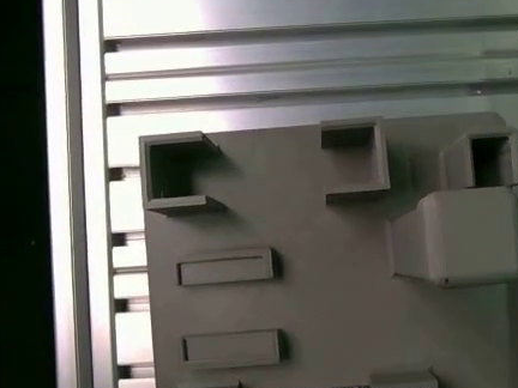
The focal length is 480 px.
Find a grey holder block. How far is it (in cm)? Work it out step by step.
Position in the image: (461, 236)
Edges: (452, 190), (460, 285)
Size in the image = sqrt((460 - 452)**2 + (285 - 190)**2) = 95 px
Real size ~ 2.8 cm
Depth = focal length * real size / size in the image = 480 * 2.8 / 95 = 14.1 cm
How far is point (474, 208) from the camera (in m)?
0.14
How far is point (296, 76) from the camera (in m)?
0.29
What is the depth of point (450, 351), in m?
0.28
